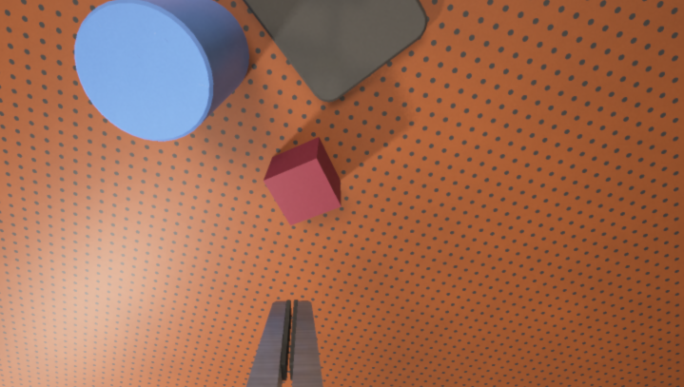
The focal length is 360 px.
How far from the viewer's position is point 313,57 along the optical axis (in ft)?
0.671

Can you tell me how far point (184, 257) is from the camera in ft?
0.930

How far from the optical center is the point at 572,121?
0.235m

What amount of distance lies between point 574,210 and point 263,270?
23.6cm

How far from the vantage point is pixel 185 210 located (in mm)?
262

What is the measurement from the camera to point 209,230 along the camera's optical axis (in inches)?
10.67

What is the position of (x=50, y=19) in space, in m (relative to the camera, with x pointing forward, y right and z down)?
(0.198, -0.168, -0.100)

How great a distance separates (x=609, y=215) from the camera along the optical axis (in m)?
0.270

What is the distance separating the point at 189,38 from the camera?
5.40 inches

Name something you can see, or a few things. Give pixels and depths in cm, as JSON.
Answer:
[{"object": "cylinder", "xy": [160, 63], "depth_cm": 14.1}, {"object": "cube", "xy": [303, 182], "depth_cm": 21.3}]

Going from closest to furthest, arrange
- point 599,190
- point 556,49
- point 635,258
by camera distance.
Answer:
point 556,49 < point 599,190 < point 635,258

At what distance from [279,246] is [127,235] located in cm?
11.9

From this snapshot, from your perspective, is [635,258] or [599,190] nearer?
[599,190]

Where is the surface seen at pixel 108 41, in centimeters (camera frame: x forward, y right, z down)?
(13.7, -9.2, -6.0)

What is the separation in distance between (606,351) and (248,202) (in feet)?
1.138

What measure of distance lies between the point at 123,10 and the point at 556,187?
27.0cm

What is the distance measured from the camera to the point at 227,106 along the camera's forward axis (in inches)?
8.86

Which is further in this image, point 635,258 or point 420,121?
point 635,258
